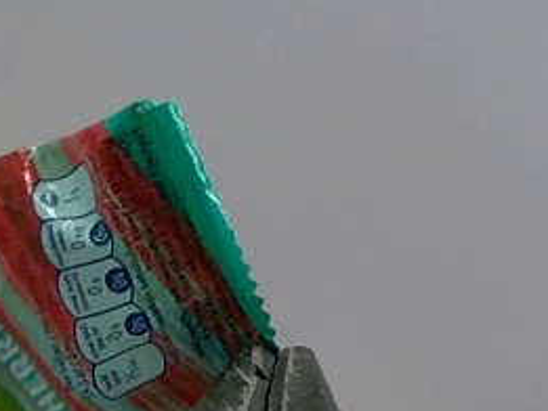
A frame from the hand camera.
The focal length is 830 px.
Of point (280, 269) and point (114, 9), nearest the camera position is point (114, 9).
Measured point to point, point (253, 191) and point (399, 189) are 5.9 in apart.
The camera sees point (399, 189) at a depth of 32.6 in.
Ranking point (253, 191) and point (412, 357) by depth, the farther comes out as point (412, 357).
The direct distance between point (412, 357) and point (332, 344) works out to 4.0 in.
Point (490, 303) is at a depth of 36.4 in.
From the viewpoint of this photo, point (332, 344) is 35.9 in away.
